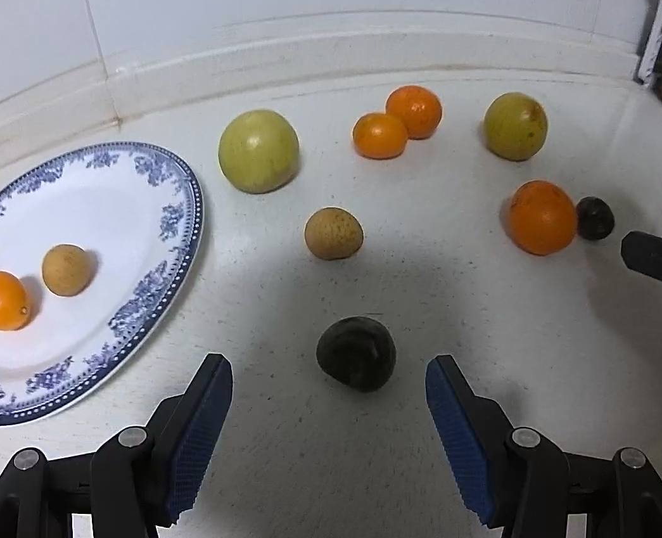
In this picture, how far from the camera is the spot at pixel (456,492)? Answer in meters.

0.122

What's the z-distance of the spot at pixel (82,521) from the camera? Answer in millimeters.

108

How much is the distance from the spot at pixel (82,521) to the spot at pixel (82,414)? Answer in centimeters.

4.9

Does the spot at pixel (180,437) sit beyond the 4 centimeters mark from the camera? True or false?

True.

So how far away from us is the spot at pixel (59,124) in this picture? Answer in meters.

0.279

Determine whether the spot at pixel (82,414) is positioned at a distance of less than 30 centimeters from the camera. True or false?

True.

